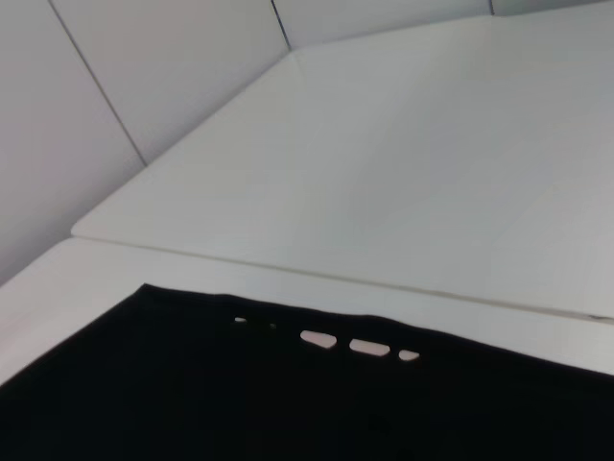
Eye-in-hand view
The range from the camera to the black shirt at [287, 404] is 0.407m.
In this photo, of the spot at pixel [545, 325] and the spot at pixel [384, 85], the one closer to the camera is the spot at pixel [545, 325].
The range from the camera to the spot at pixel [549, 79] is 0.674m.
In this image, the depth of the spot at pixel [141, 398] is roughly 0.470m.
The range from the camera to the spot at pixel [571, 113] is 0.594m.
